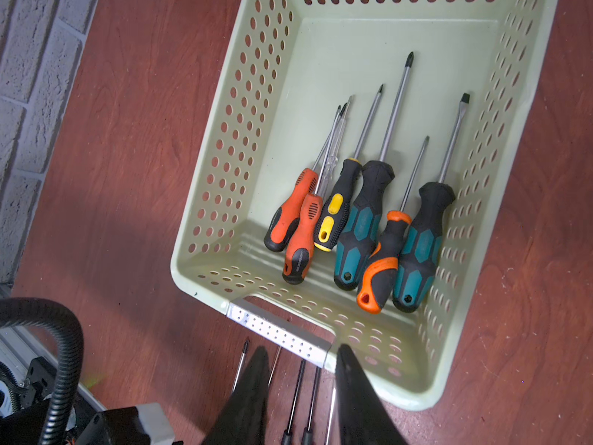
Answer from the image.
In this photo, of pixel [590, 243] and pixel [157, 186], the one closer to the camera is pixel [590, 243].
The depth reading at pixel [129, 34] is 395mm.
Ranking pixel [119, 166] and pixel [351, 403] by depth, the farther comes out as pixel [119, 166].
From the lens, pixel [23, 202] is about 505mm away.
